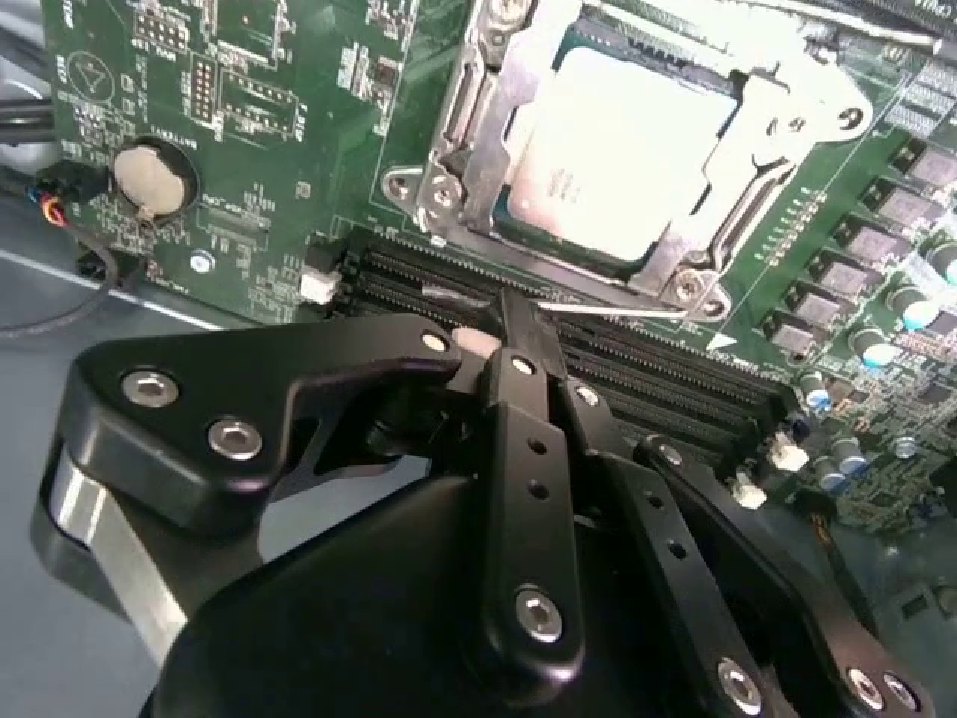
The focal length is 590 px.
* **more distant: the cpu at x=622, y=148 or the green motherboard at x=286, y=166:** the green motherboard
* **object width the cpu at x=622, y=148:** 4.4 centimeters
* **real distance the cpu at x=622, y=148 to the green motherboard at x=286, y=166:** 9.0 centimeters
